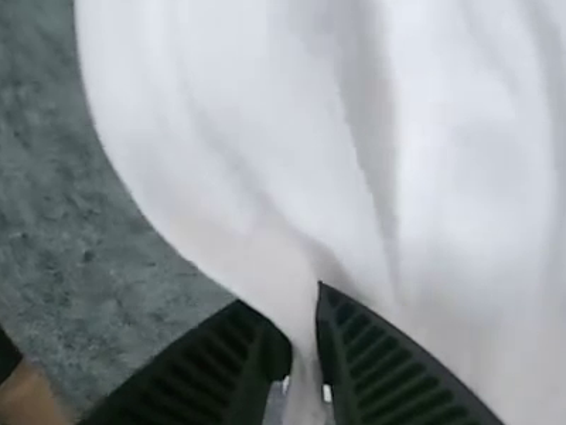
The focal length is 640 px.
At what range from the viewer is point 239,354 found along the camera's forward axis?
0.110 metres

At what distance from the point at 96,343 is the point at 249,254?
58 mm

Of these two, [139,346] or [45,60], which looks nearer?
[45,60]

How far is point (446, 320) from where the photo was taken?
138 mm

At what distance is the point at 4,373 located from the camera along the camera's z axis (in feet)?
0.588

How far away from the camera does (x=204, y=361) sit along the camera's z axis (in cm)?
10.6

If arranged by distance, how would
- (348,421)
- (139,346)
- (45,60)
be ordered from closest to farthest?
1. (348,421)
2. (45,60)
3. (139,346)

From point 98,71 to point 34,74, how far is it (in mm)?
16

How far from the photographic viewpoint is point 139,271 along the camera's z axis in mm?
148

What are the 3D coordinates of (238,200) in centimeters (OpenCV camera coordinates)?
(-0.9, -0.2, 12.9)

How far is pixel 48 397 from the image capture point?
18.0 cm

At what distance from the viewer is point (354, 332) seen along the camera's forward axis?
11.3 centimetres

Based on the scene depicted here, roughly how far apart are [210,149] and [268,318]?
3.4 cm

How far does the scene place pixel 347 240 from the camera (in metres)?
0.132

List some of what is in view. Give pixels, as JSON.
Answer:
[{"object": "white shirt", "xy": [447, 67]}]

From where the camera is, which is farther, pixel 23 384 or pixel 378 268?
pixel 23 384

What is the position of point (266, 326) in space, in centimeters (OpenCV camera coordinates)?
(-0.3, 2.1, 11.8)

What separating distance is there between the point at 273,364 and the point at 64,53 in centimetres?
6.9
